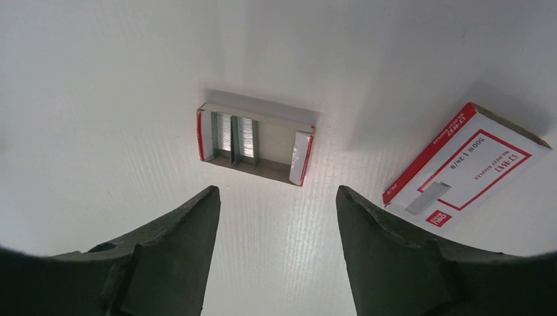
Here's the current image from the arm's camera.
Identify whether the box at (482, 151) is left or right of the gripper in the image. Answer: right
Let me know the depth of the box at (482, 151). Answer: 0.128 m
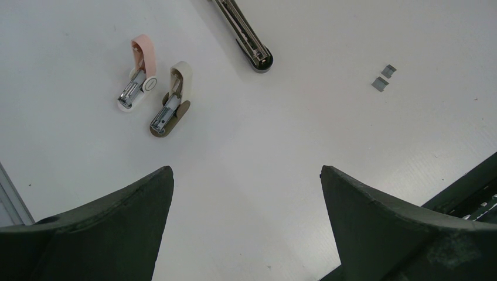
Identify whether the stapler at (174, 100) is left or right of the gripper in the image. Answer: left
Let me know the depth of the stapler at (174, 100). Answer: 0.328 m
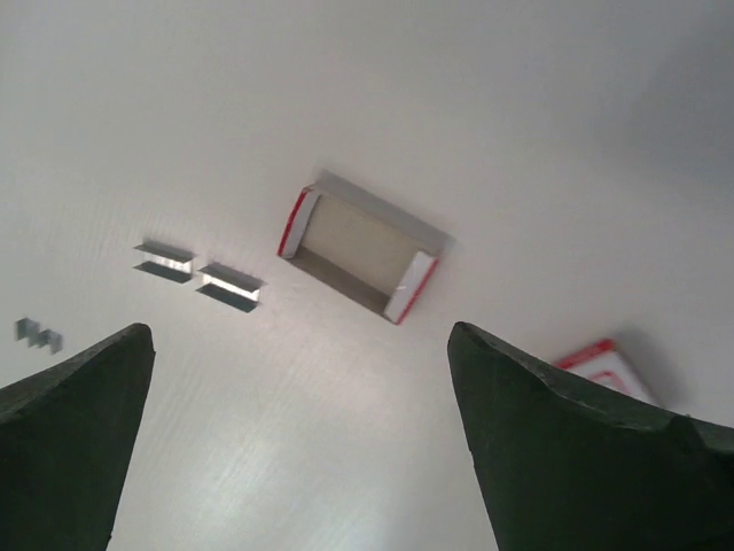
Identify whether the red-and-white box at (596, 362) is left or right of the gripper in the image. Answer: right
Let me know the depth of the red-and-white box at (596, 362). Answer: 0.194 m
